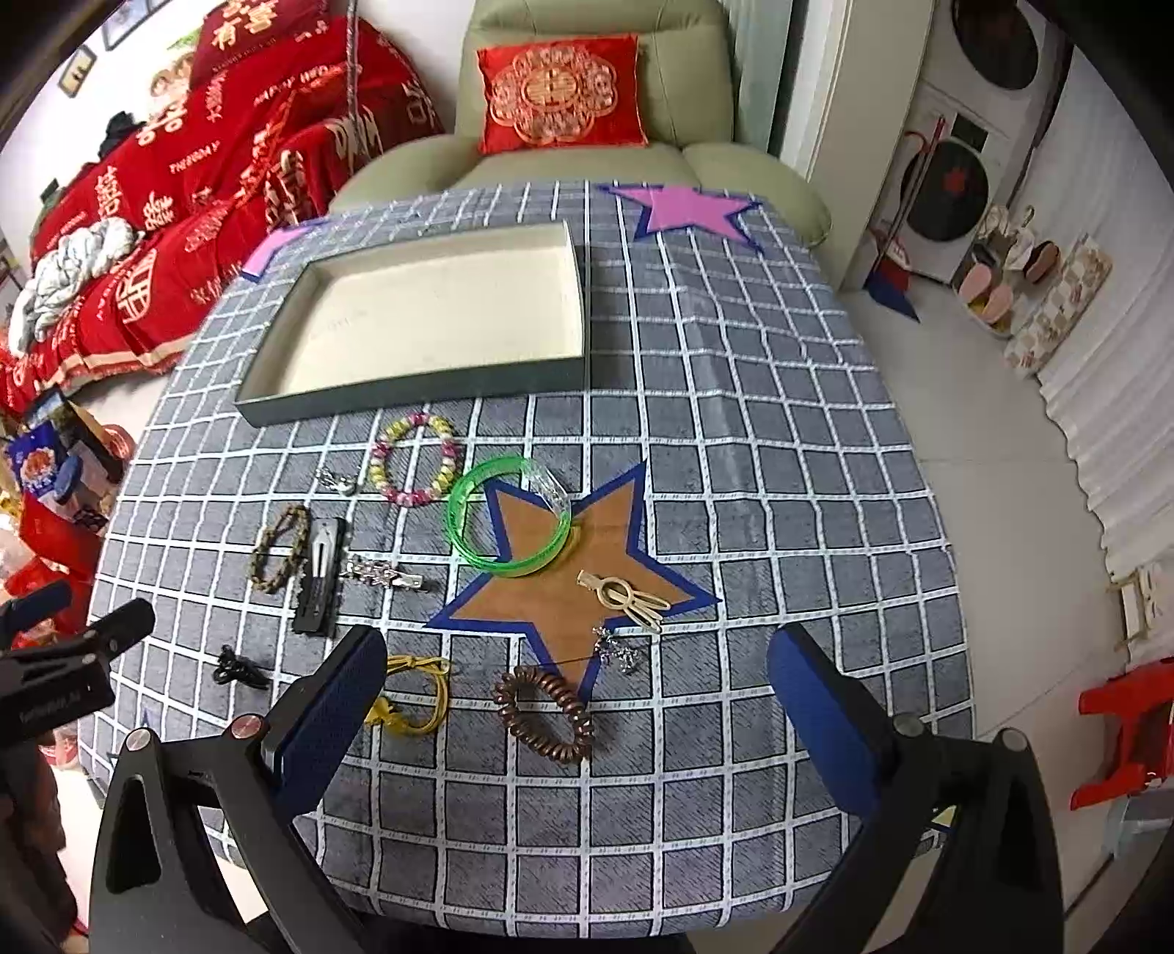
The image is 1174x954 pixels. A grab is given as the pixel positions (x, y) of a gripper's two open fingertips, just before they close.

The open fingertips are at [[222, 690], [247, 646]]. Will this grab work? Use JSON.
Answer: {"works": true}

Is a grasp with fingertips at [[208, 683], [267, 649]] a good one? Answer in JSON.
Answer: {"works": true}

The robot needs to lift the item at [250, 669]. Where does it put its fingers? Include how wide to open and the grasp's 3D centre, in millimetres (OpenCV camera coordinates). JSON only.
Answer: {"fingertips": [[219, 702], [253, 636]], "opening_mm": 57, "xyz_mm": [-224, 111, 220]}

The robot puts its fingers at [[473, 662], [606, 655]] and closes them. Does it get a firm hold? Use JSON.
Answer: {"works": false, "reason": "slips"}

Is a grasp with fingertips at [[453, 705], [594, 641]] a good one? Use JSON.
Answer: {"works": false, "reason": "slips"}

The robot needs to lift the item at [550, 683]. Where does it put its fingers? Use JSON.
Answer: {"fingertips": [[497, 746], [592, 684]]}

